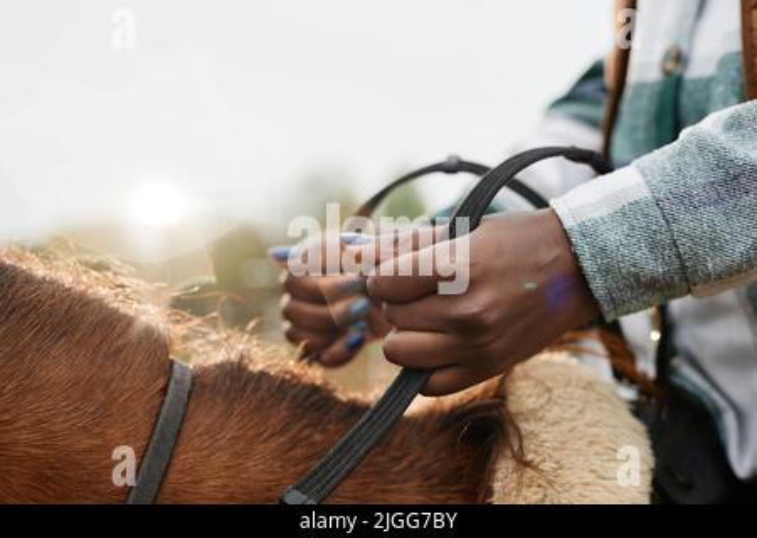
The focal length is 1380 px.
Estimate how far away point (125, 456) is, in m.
0.676
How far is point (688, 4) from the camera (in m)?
0.844
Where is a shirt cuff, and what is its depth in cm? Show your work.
Location: (623, 242)
Edges: (591, 182), (653, 305)
Size in the image = sqrt((653 - 591)^2 + (305 - 182)^2) = 138 px
Actual size: about 6.5 cm
Distance = focal length * actual size / size in the image = 1380 * 6.5 / 138 = 65.0 cm
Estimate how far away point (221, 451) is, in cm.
70.5
